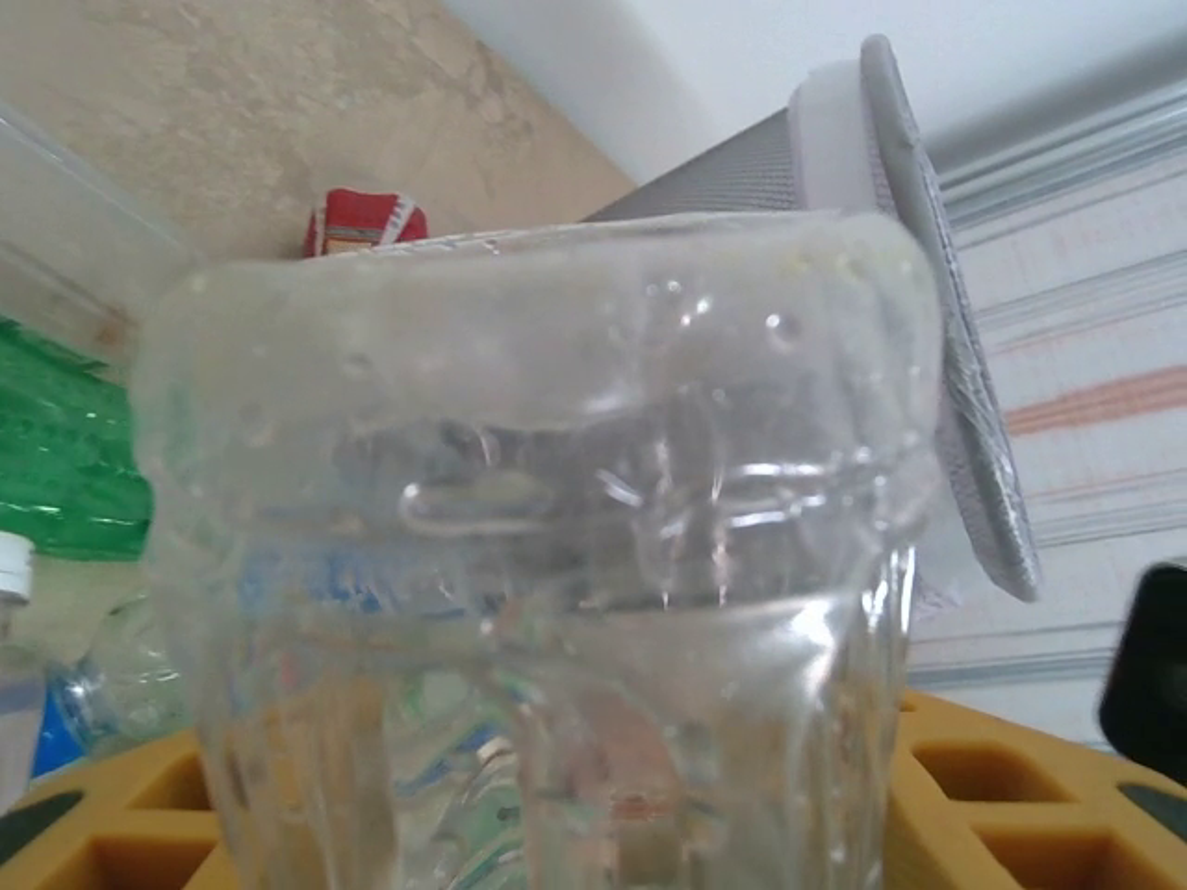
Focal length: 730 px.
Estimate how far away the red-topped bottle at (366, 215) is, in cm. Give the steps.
Actual span ≈ 5.3 cm
Opposite edges: (309, 225), (417, 207)
Span in pixels = sqrt((417 - 309)^2 + (225 - 207)^2) = 109 px
Depth = focal length * actual span / span in pixels = 730 * 5.3 / 109 = 35.5 cm
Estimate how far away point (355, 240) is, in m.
0.344
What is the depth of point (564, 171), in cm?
66.7
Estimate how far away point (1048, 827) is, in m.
0.056
